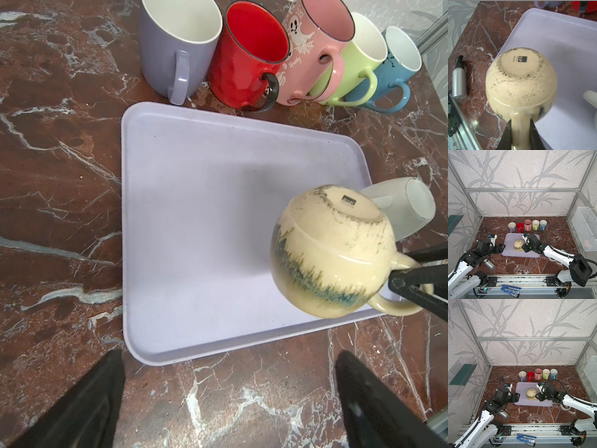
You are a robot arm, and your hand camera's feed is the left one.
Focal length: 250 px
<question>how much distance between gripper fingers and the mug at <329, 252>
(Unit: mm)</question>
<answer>119mm</answer>
